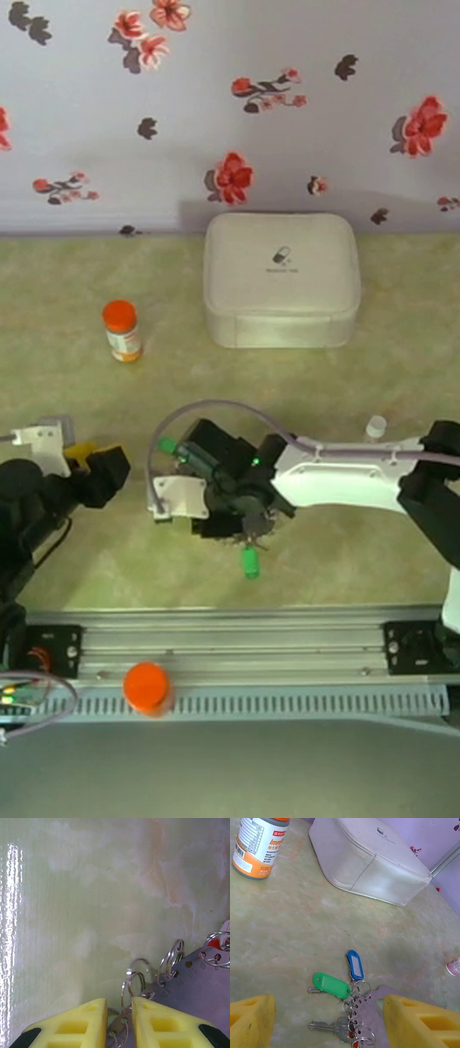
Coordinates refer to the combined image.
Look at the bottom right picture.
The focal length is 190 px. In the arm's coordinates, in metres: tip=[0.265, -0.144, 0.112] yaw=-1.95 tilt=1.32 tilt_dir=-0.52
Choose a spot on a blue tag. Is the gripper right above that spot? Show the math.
Blue tag: pixel (354, 964)
Spot straight below the gripper: (270, 1039)
Offset right in the image ≈ 0.091 m
Offset up in the image ≈ 0.104 m
Image right, in the arm's axes = (cos(yaw), sin(yaw)) = (cos(-1.95), sin(-1.95)) = (-0.370, -0.929)
Image up, in the arm's axes = (-sin(yaw), cos(yaw)) = (0.929, -0.370)
Move = offset right · image right + offset up · image up = 0.091 · (-0.370, -0.929) + 0.104 · (0.929, -0.370) = (0.063, -0.123) m
New position = tip + move = (0.265, -0.144) + (0.063, -0.123) = (0.328, -0.267) m
Length of the move = √(0.063² + (-0.123)²) = 0.138 m
Lined up (within 0.02 m)? 0.138 ≥ 0.02, so no
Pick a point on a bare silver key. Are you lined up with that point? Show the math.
Bare silver key: pixel (329, 1026)
Spot straight below the gripper: (270, 1039)
Offset right in the image ≈ 0.057 m
Offset up in the image ≈ 0.021 m
Image right, in the arm's axes = (cos(yaw), sin(yaw)) = (cos(-1.95), sin(-1.95)) = (-0.370, -0.929)
Image up, in the arm's axes = (-sin(yaw), cos(yaw)) = (0.929, -0.370)
Move = offset right · image right + offset up · image up = 0.057 · (-0.370, -0.929) + 0.021 · (0.929, -0.370) = (-0.002, -0.061) m
New position = tip + move = (0.265, -0.144) + (-0.002, -0.061) = (0.263, -0.205) m
Length of the move = √((-0.002)² + (-0.061)²) = 0.061 m
Lined up (within 0.02 m)? 0.061 ≥ 0.02, so no
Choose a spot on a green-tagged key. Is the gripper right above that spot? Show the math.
Green-tagged key: pixel (331, 985)
Spot straight below the gripper: (270, 1039)
Offset right in the image ≈ 0.054 m
Offset up in the image ≈ 0.061 m
Image right, in the arm's axes = (cos(yaw), sin(yaw)) = (cos(-1.95), sin(-1.95)) = (-0.370, -0.929)
Image up, in the arm's axes = (-sin(yaw), cos(yaw)) = (0.929, -0.370)
Move = offset right · image right + offset up · image up = 0.054 · (-0.370, -0.929) + 0.061 · (0.929, -0.370) = (0.037, -0.073) m
New position = tip + move = (0.265, -0.144) + (0.037, -0.073) = (0.302, -0.217) m
Length of the move = √(0.037² + (-0.073)²) = 0.082 m
Lined up (within 0.02 m)? 0.082 ≥ 0.02, so no
